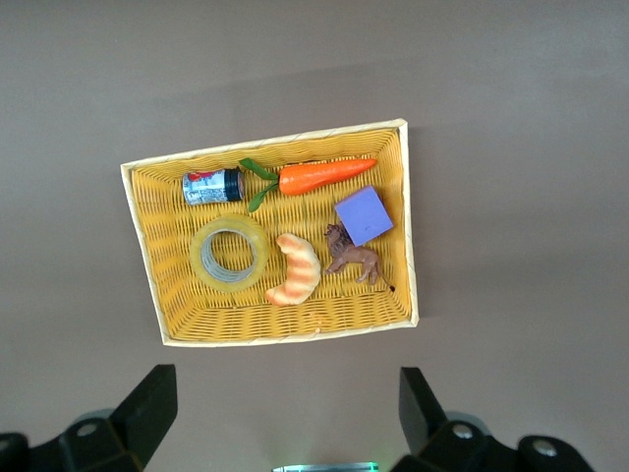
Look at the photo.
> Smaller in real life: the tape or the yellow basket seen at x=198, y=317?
The tape.
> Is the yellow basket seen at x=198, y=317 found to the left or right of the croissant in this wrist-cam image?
Left.
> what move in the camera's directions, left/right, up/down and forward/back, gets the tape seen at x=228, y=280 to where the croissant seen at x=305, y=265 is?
Right: 11.6 centimetres, up: 2.3 centimetres, back: 0.7 centimetres.
